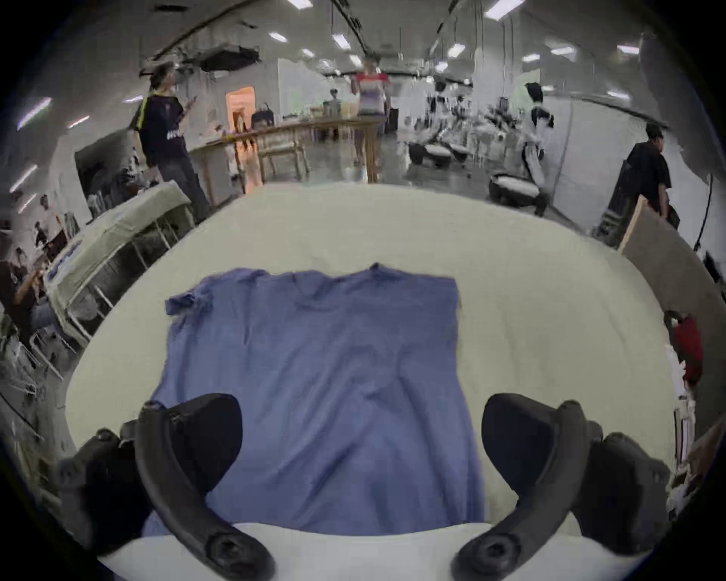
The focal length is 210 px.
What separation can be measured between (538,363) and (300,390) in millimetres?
340

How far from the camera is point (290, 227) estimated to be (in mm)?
525

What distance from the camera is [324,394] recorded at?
0.758ft

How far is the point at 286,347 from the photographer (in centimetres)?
27.6

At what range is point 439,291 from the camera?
350mm

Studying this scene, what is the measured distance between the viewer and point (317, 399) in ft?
0.744

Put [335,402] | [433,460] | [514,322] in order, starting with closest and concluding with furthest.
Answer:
[433,460]
[335,402]
[514,322]

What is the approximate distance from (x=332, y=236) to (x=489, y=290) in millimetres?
354

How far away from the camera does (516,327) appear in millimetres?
291

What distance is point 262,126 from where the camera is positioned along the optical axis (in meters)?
1.224

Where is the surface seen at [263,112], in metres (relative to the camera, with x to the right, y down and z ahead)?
(-0.963, -1.720, 1.450)

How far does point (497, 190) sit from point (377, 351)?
8.224 feet

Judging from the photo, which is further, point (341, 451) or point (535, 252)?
point (535, 252)

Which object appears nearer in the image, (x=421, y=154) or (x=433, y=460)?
(x=433, y=460)

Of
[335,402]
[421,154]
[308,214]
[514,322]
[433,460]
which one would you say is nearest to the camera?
[433,460]

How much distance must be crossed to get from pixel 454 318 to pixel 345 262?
0.223 m

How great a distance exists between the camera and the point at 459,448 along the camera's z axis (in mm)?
178

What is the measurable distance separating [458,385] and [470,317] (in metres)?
0.118

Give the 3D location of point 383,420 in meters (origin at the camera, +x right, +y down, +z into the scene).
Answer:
(0.022, 0.143, 0.209)

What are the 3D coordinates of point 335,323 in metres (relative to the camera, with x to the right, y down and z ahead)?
(-0.040, 0.047, 0.307)

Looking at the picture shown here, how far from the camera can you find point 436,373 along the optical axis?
0.811 feet

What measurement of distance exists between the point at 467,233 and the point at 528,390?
413mm

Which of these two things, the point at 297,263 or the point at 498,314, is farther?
the point at 297,263
